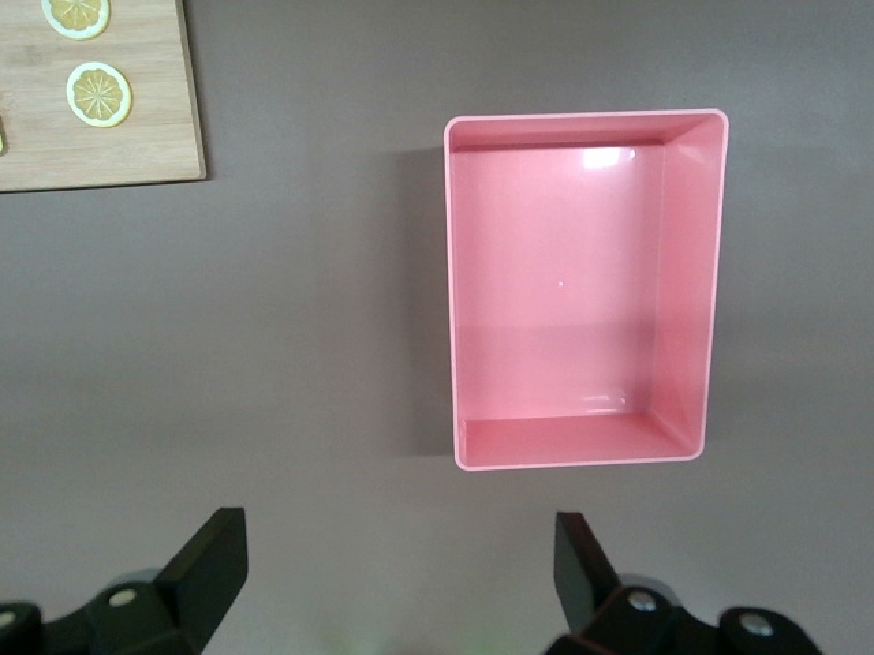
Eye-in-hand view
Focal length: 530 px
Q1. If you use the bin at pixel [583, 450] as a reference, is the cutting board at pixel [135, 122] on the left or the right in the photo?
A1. Left.

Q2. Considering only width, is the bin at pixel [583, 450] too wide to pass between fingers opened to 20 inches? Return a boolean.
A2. False

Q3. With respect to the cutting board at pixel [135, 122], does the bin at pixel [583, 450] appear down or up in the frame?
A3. Down.

